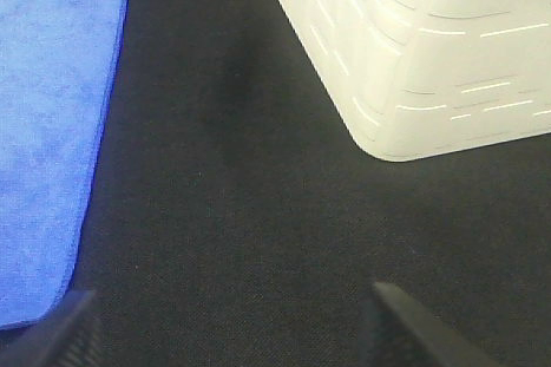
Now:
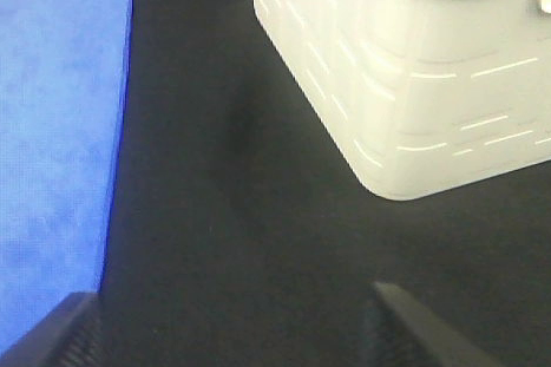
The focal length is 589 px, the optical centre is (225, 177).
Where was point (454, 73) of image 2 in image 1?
[463, 30]
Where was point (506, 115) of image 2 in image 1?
[509, 80]
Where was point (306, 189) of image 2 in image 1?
[299, 144]
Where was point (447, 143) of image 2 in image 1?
[447, 105]
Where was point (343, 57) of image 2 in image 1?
[351, 9]
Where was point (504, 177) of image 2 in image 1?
[497, 147]
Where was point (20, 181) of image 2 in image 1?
[8, 112]
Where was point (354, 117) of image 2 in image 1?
[355, 73]
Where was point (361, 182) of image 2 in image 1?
[355, 140]
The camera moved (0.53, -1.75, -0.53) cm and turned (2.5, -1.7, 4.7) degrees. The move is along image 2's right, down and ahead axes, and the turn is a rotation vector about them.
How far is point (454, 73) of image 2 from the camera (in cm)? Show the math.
In image 1: (463, 30)
Lens distortion: small
Corrected for the turn = (463, 30) rotated by (-2.5, 1.7, -4.7) degrees = (469, 36)
Shift in y = 36 − 73 = -37 px
Pixels from centre = 36 − 177 = -141 px
Depth = (focal length × move down − pixels from centre × move ahead) / shift = (589 × (-1.75) − (-141) × (-0.53)) / (-37) = (-1030.75 − 74.73) / (-37) = -1105.48 / (-37) = 29.9 cm
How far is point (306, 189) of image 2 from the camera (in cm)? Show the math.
In image 1: (299, 144)
Lens distortion: small
Corrected for the turn = (299, 144) rotated by (-2.5, 1.7, -4.7) degrees = (315, 163)
Shift in y = 163 − 189 = -26 px
Pixels from centre = 163 − 177 = -14 px
Depth = (focal length × move down − pixels from centre × move ahead) / shift = (589 × (-1.75) − (-14) × (-0.53)) / (-26) = (-1030.75 − 7.42) / (-26) = -1038.17 / (-26) = 39.9 cm
